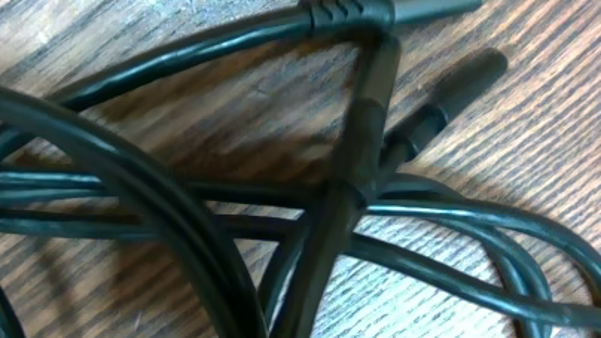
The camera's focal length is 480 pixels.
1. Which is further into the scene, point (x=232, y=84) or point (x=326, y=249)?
Point (x=232, y=84)
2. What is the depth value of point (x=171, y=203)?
8.1 cm
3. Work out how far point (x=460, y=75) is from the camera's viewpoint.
10.6 cm
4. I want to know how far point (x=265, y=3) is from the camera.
9.8 cm
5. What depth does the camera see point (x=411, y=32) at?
10.4 cm
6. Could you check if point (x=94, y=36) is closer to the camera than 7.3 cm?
Nope
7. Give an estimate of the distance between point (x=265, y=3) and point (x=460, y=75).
4.3 cm
